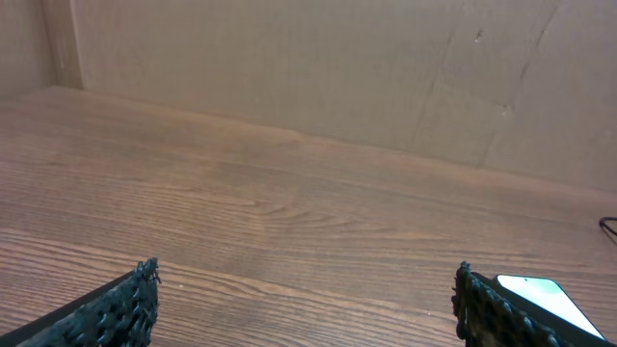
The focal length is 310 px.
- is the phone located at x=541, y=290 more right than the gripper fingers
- Yes
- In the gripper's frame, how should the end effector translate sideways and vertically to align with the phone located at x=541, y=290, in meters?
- The gripper should go 0.252 m right and 0.188 m down.
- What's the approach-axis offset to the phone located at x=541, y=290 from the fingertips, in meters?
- That'd be 0.176 m.
